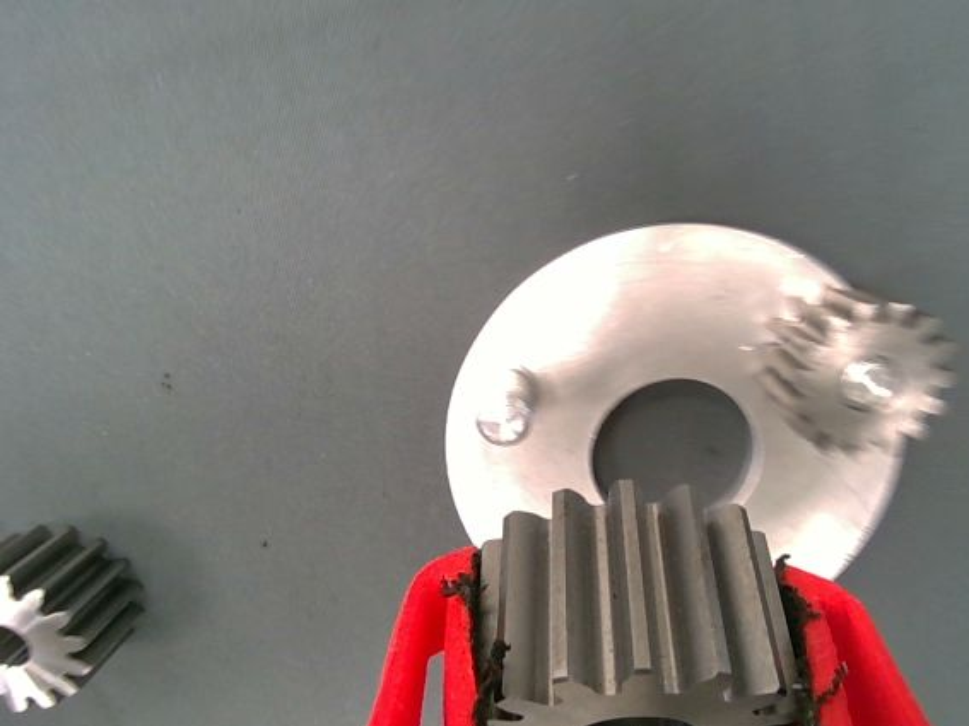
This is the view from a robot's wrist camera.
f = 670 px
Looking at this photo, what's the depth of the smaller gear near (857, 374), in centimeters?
Approximately 16.5 centimeters.

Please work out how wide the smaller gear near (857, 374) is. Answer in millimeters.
Best guess: 44 millimeters.

